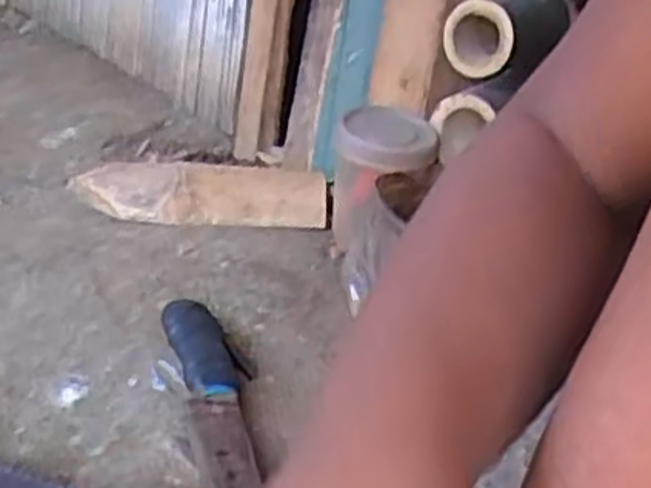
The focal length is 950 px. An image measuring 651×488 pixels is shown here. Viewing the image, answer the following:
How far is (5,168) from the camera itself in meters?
1.138

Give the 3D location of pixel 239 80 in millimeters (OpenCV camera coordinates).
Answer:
(-115, -217, 1257)

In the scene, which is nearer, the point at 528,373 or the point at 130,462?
the point at 528,373

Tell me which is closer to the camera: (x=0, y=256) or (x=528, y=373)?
(x=528, y=373)

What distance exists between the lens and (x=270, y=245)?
1044mm

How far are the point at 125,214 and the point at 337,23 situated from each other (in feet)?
1.079

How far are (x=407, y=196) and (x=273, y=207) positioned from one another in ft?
0.582

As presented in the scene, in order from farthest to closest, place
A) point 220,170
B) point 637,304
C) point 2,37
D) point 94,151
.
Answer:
point 2,37, point 94,151, point 220,170, point 637,304

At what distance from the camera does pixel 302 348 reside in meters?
0.898

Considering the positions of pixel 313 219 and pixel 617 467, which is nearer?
pixel 617 467

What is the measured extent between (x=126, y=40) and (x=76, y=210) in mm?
572

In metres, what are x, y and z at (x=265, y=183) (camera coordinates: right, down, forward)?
(-0.068, -0.068, 1.074)

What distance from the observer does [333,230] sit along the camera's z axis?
41.03 inches

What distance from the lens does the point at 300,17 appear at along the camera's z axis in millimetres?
1206

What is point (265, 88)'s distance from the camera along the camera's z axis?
4.035 ft

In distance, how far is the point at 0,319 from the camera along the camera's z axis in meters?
0.847

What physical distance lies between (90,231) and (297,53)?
0.368m

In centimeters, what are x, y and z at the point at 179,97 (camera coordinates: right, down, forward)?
(-21.1, -21.0, 135.4)

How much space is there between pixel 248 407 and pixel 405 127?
14.14 inches

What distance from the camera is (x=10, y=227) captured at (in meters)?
1.015

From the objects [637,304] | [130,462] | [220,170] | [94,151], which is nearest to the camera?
[637,304]

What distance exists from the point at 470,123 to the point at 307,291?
0.240m

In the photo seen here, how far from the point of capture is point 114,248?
0.983 m
